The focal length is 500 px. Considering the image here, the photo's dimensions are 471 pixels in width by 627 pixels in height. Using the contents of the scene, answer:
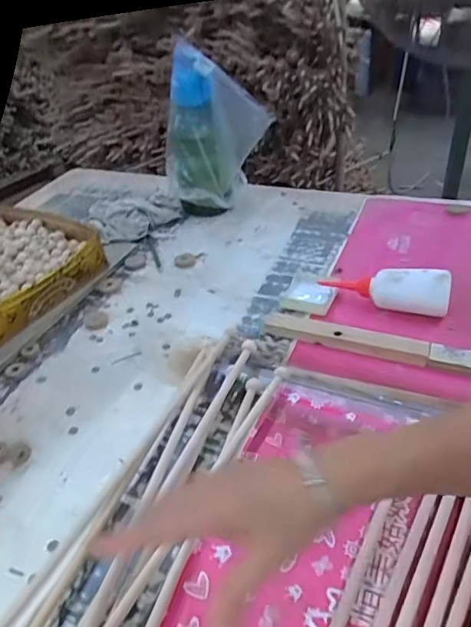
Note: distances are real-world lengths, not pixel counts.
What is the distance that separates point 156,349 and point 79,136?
1172 millimetres

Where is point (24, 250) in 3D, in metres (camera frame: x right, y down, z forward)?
(-0.345, -0.104, 0.817)

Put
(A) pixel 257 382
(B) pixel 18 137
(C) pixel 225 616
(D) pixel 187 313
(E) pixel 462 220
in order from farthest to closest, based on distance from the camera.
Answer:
(B) pixel 18 137 > (E) pixel 462 220 > (D) pixel 187 313 > (A) pixel 257 382 > (C) pixel 225 616

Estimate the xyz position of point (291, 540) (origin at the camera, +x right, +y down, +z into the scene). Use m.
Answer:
(0.036, 0.143, 0.314)

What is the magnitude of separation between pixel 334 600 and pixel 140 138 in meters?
1.438

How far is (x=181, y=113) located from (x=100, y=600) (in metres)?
0.764

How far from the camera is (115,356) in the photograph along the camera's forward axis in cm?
67.3

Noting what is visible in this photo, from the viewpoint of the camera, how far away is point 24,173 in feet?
8.718

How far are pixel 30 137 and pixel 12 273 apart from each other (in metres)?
2.195

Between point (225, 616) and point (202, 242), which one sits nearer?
point (225, 616)

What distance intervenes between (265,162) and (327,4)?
17.61 inches

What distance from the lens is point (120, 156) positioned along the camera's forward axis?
158.8 centimetres

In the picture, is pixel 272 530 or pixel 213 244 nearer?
pixel 272 530

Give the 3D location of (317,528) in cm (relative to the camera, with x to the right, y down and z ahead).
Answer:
(5.2, 13.6, 31.5)

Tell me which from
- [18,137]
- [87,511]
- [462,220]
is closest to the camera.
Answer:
[87,511]

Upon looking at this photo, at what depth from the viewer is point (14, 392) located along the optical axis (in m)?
0.635

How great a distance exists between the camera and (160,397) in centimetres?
60.5

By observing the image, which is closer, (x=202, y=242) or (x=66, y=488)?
(x=66, y=488)

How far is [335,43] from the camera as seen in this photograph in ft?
4.904

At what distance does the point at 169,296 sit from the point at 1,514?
382 mm

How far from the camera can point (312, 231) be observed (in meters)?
0.887

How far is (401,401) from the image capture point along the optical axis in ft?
1.834

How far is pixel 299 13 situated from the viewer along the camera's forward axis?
4.220ft
